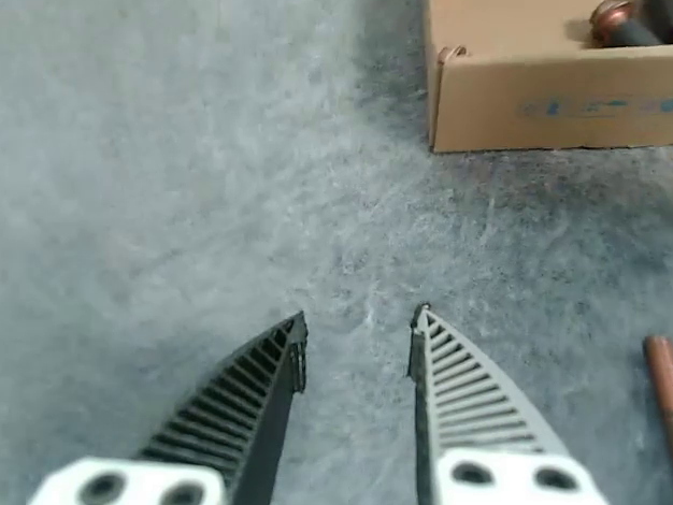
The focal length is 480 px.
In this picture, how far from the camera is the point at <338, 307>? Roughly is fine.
About 0.20 m from the camera.
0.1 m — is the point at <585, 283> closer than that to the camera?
No.
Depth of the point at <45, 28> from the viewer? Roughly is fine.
The camera is 0.32 m from the point at <45, 28>.
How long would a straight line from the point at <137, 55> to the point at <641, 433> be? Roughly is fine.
Roughly 0.31 m in a straight line.
